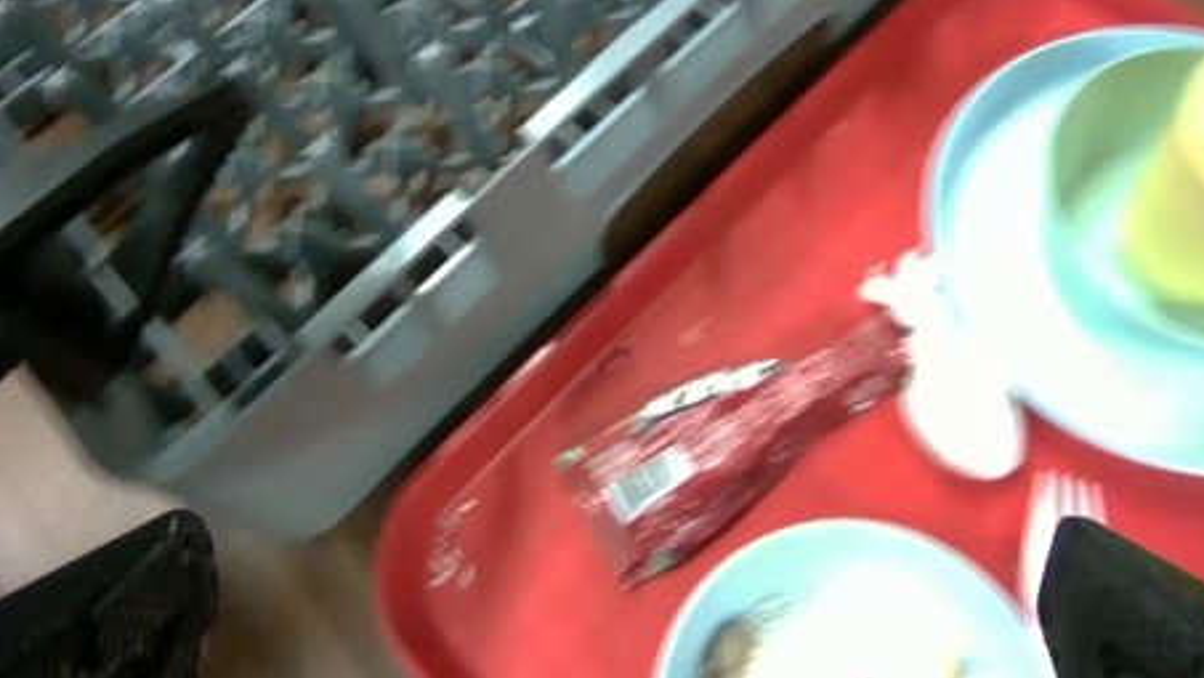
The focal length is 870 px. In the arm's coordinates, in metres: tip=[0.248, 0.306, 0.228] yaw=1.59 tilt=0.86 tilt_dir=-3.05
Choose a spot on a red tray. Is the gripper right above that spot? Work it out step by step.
Red tray: at (524, 642)
Going straight down, the gripper lands at: (683, 607)
Gap right in the picture ≈ -0.058 m
Gap up in the picture ≈ -0.010 m
Picture right, in the arm's axes = (cos(yaw), sin(yaw)) = (cos(1.59), sin(1.59)) = (-0.019, 1.000)
Picture up, in the arm's axes = (-sin(yaw), cos(yaw)) = (-1.000, -0.019)
Move = gap right × picture right + gap up × picture up = -0.058 × (-0.019, 1.000) + (-0.010) × (-1.000, -0.019) = (0.011, -0.058) m
Target = tip + move = (0.248, 0.306) + (0.011, -0.058) = (0.259, 0.248) m
Distance to move = √(0.011² + (-0.058)²) = 0.059 m
Lined up (within 0.02 m)? 0.059 ≥ 0.02, so no
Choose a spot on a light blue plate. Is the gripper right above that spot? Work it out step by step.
Light blue plate: at (1122, 384)
Going straight down, the gripper lands at: (683, 607)
Gap right in the picture ≈ 0.163 m
Gap up in the picture ≈ 0.077 m
Picture right, in the arm's axes = (cos(yaw), sin(yaw)) = (cos(1.59), sin(1.59)) = (-0.019, 1.000)
Picture up, in the arm's axes = (-sin(yaw), cos(yaw)) = (-1.000, -0.019)
Move = gap right × picture right + gap up × picture up = 0.163 × (-0.019, 1.000) + 0.077 × (-1.000, -0.019) = (-0.080, 0.162) m
Target = tip + move = (0.248, 0.306) + (-0.080, 0.162) = (0.168, 0.468) m
Distance to move = √((-0.080)² + 0.162²) = 0.181 m
Lined up (within 0.02 m)? 0.181 ≥ 0.02, so no
